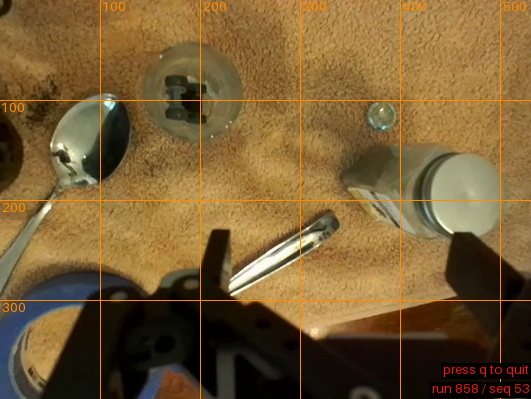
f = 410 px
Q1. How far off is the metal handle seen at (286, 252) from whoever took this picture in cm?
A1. 29.0

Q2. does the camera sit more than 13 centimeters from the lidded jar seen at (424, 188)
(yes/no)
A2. yes

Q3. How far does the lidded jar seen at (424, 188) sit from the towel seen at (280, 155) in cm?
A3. 11.2

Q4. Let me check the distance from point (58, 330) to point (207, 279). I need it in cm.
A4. 20.9

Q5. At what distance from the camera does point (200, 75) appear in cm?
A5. 21.4

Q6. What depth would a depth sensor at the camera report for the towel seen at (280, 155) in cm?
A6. 28.4

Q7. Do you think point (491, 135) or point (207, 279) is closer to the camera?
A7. point (207, 279)

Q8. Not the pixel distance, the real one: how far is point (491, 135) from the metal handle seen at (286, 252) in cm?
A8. 18.2

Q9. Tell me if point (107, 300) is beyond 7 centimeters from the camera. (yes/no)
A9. yes

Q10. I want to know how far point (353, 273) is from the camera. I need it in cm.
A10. 30.6

